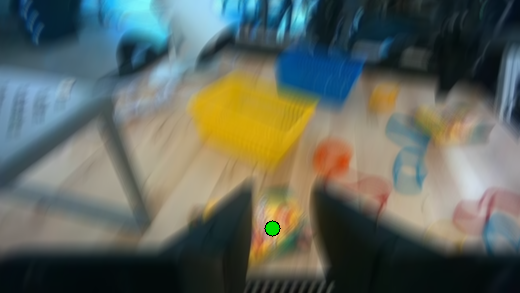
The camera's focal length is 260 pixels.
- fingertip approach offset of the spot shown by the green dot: 5.0 inches
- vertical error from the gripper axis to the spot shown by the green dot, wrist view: 4.4 inches down
